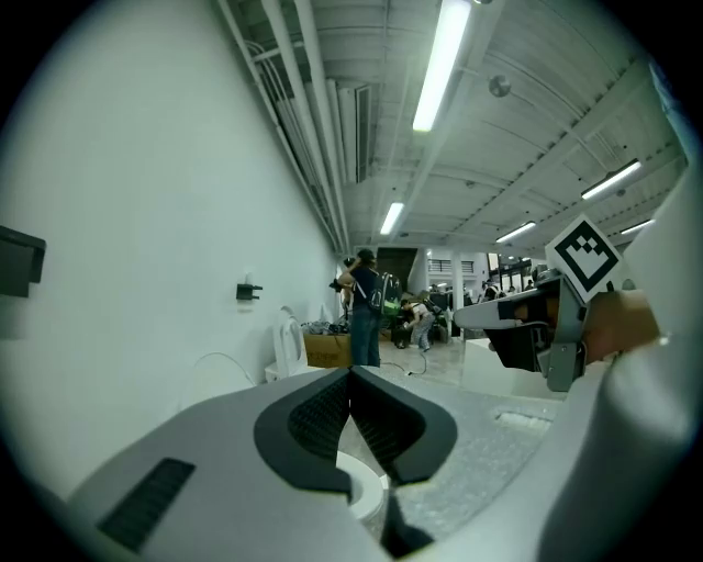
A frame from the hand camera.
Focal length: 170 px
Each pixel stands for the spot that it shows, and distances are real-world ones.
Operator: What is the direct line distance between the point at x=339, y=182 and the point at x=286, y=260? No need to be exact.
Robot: 4 feet
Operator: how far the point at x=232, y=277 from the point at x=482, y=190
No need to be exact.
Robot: 12 feet
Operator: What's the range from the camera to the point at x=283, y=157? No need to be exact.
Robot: 5 feet
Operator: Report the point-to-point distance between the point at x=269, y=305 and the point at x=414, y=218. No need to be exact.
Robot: 11 feet
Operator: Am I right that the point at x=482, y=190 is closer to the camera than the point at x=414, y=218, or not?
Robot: Yes
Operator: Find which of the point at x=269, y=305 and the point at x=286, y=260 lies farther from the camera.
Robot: The point at x=286, y=260
